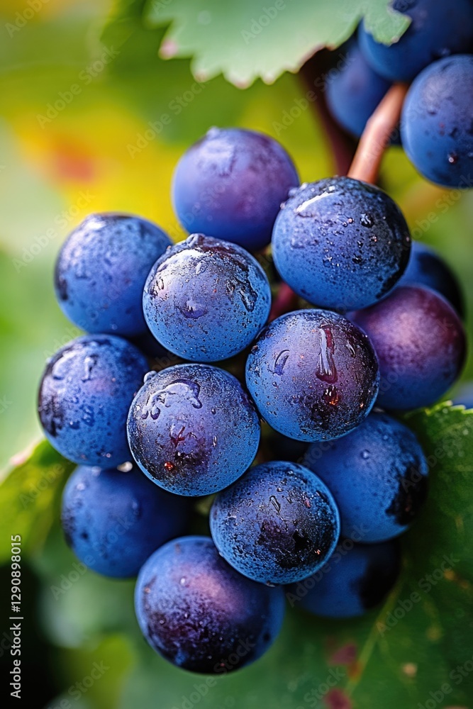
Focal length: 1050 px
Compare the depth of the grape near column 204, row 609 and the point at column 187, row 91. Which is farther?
The point at column 187, row 91

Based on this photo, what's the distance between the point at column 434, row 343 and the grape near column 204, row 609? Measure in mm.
37 millimetres

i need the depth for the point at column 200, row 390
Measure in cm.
10.1 centimetres

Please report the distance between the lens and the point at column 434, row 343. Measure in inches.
4.4 inches

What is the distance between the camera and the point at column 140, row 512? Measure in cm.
11.5 centimetres

